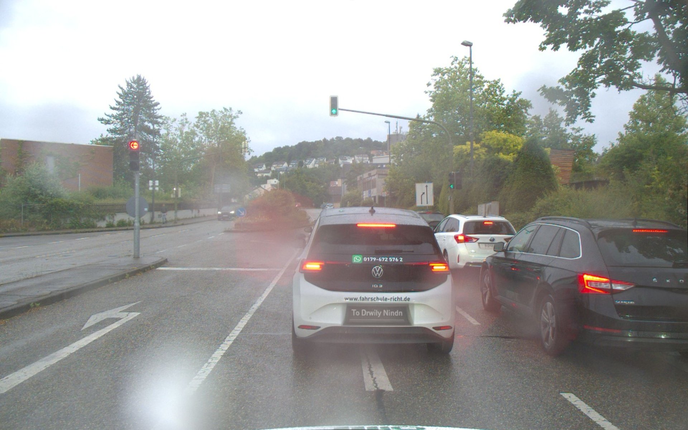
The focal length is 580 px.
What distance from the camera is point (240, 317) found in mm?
8347

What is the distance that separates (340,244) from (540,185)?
2147 cm

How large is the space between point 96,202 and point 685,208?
4261 centimetres

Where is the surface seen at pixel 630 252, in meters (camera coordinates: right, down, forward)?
(2.71, 0.38, 5.58)

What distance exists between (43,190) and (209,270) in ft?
108

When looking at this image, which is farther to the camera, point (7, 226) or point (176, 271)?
point (7, 226)

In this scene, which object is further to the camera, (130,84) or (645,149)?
(130,84)

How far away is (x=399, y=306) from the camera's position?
18.8 ft

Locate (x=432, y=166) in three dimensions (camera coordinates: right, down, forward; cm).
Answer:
(663, -347, 4626)

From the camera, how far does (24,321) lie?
796 cm

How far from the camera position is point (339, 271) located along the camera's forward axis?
581 centimetres

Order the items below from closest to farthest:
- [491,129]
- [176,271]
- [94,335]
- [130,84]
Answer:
[94,335], [176,271], [491,129], [130,84]

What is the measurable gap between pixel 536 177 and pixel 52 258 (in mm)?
19406

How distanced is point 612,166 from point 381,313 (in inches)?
860

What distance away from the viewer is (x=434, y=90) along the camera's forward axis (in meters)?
56.6

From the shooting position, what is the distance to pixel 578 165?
74922 millimetres

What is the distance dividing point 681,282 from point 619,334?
0.74 metres

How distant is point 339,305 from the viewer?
224 inches

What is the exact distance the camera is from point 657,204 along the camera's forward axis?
11.9m

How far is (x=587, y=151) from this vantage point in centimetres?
7788

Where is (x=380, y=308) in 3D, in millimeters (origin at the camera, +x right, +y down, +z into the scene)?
(307, 907, 5681)

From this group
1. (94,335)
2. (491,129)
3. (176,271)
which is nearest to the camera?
(94,335)

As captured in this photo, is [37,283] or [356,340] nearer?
[356,340]
